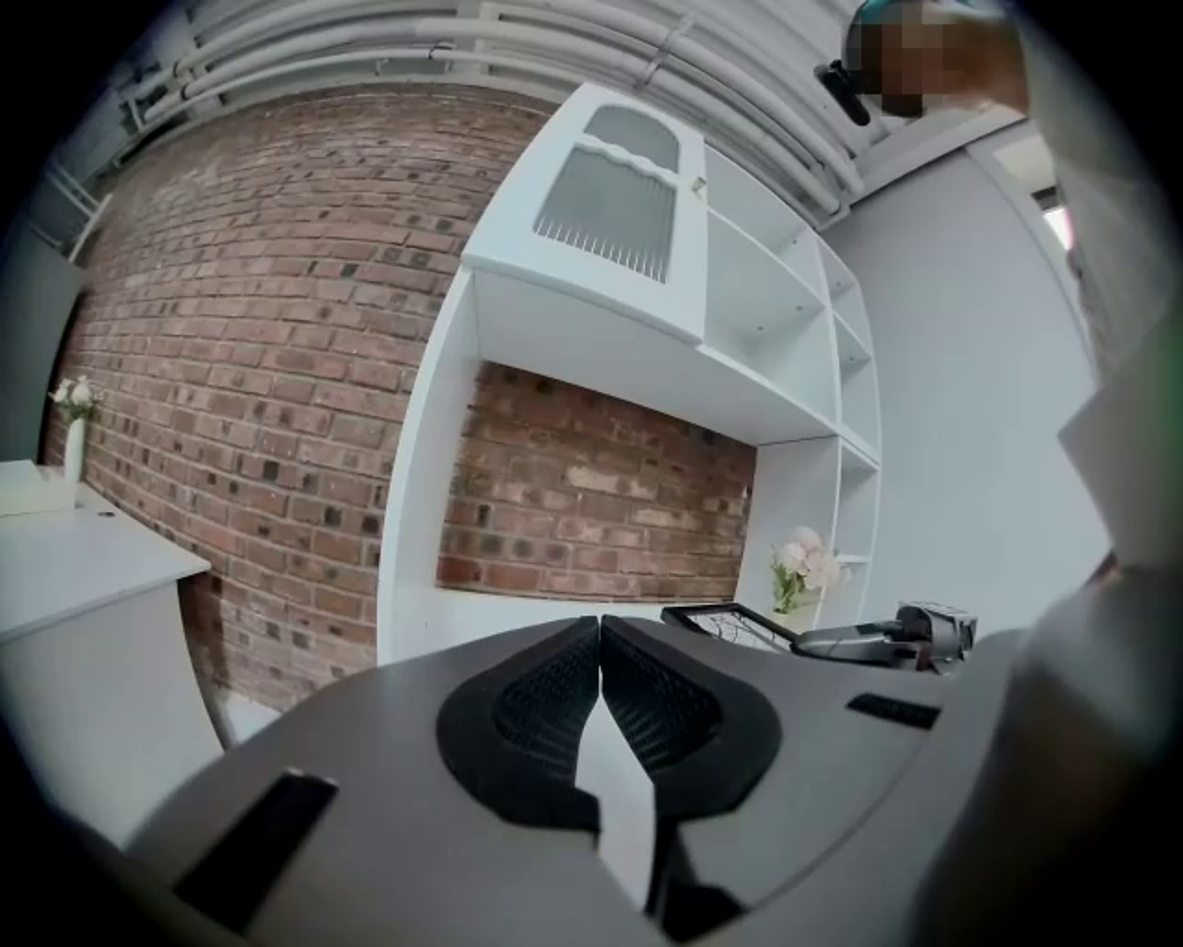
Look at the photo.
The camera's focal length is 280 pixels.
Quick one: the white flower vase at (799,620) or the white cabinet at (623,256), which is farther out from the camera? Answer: white flower vase
